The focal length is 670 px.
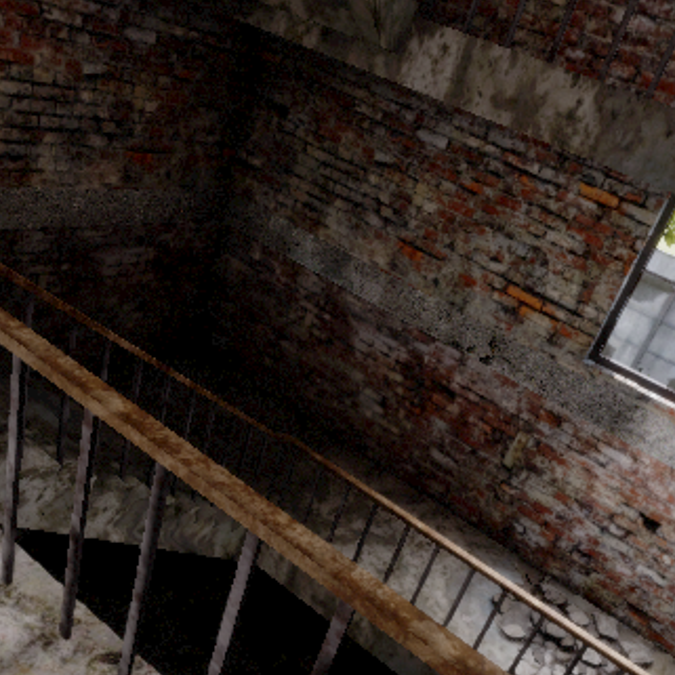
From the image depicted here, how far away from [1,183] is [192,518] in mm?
2684

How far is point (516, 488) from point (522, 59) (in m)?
3.39

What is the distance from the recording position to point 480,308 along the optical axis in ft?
17.7

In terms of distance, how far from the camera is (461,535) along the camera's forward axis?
5594mm

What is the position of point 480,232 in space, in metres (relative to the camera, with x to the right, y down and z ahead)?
(1.13, -0.78, 5.29)

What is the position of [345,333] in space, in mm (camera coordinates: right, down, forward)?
(103, -1, 6197)

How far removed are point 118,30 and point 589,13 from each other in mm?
3234

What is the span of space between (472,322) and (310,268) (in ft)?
5.45

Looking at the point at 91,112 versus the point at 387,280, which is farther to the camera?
the point at 387,280

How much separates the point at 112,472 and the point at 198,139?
3428 mm

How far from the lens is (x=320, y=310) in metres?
6.32

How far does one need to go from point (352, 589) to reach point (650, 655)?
474 centimetres

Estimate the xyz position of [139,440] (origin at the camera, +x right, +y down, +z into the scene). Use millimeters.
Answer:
(-412, 227, 1443)

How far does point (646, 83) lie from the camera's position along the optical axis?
447 centimetres

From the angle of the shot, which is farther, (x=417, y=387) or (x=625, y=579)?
(x=417, y=387)

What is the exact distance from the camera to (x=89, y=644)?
1.86m

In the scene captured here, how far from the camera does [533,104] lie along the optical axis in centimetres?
335

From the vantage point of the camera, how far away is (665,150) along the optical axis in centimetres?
303

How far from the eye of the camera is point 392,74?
12.4 ft

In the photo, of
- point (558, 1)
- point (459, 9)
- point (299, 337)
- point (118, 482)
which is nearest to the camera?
point (118, 482)

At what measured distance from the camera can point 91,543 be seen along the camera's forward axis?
653 centimetres

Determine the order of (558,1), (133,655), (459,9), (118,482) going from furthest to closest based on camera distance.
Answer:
(459,9) > (558,1) > (118,482) > (133,655)

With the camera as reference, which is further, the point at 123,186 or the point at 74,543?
the point at 123,186
